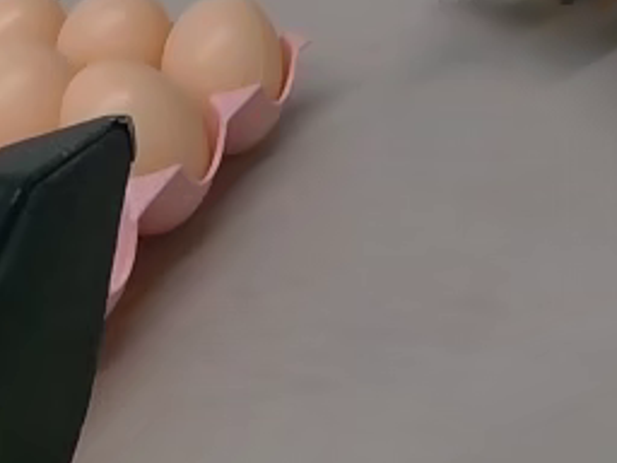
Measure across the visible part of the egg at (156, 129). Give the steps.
True size ≈ 4.4 cm
Opposite edges: (78, 76), (207, 165)
Size in pixels = √((207 - 78)² + (165 - 76)²) = 157 px
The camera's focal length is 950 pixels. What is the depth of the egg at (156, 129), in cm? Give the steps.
Depth = focal length · true size / size in pixels = 950 · 4.4 / 157 = 26.6 cm
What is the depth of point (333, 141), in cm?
31.3
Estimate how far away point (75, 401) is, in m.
0.083
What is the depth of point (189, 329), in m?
0.250
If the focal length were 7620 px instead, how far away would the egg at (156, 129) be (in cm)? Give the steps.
Depth = focal length · true size / size in pixels = 7620 · 4.4 / 157 = 213.6 cm
